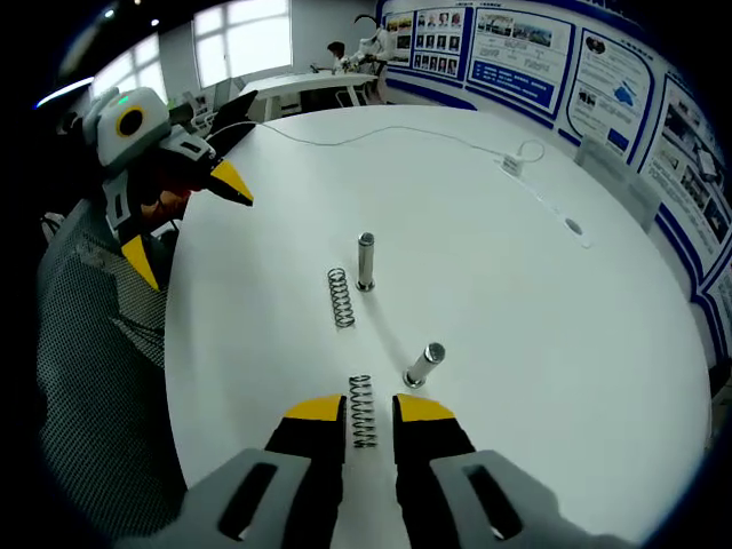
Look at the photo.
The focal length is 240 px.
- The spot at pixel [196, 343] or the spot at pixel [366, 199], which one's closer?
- the spot at pixel [196, 343]
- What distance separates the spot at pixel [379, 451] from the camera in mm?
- ~136 mm
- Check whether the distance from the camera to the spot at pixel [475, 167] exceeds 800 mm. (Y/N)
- N
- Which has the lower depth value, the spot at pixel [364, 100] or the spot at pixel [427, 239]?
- the spot at pixel [427, 239]
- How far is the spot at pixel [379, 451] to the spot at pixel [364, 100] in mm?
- ~2664 mm
